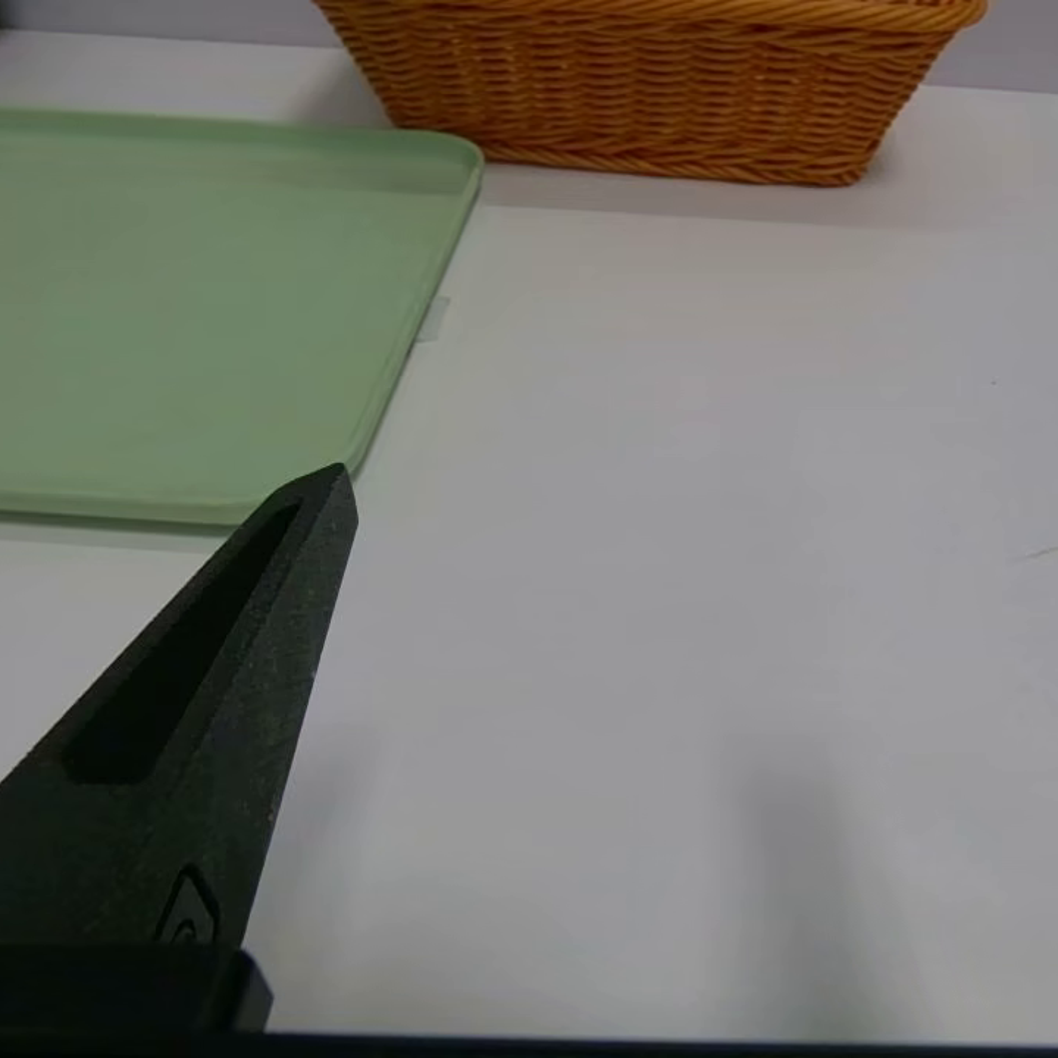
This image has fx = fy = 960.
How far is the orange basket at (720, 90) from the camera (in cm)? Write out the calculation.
Real size ~ 23.8 cm
Edges: (375, 92), (911, 92)
Size in the image = 911 - 375 = 536 px
Distance = focal length * real size / size in the image = 960 * 23.8 / 536 = 42.6 cm
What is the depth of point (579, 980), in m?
0.179
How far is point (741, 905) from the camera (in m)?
0.191
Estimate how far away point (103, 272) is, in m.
0.360
